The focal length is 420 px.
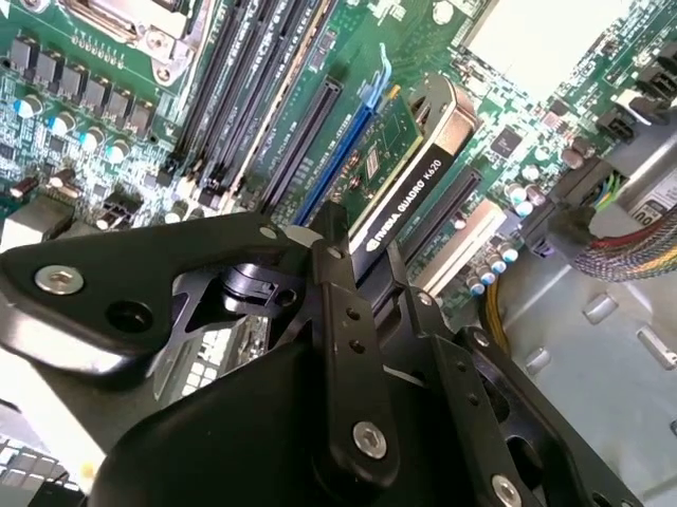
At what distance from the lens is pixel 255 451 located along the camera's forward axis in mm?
61

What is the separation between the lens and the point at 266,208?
0.720 ft

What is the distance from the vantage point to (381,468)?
0.060 meters

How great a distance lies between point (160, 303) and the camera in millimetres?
72

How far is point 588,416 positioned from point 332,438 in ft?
0.504

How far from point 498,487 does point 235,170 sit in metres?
0.181

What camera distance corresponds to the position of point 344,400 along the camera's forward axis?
0.220 ft

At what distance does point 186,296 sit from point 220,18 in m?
0.136

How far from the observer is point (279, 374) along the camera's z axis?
0.249ft

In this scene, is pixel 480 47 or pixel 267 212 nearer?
pixel 480 47

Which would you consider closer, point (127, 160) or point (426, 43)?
point (426, 43)

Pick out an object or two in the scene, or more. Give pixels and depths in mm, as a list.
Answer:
- gpu [407,174]: 125 mm
- case floor [593,338]: 181 mm
- green motherboard [127,86]: 189 mm

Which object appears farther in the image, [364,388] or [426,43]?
[426,43]

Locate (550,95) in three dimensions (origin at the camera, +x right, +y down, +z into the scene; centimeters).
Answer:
(9.8, -7.2, 19.1)

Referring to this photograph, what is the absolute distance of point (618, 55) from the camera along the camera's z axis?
18.2 centimetres

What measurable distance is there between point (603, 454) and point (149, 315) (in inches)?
6.74

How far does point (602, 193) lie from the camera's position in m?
0.180

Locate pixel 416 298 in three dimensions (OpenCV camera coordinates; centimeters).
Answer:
(2.4, 1.4, 12.5)
